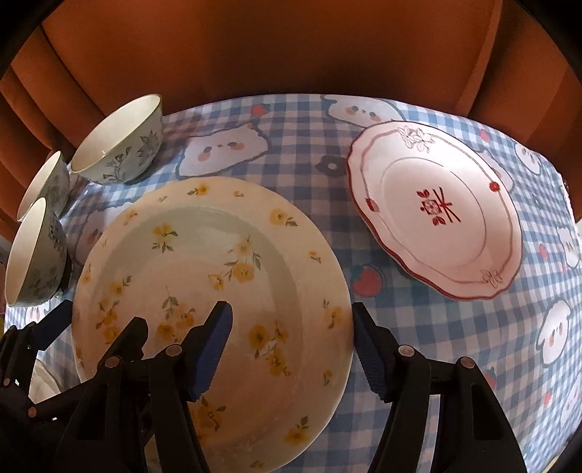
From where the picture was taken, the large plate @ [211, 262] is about 0.142 m away.
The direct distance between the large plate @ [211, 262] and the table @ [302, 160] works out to 0.126 m.
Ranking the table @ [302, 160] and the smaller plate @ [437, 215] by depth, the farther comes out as the table.
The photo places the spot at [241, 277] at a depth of 0.136 m.
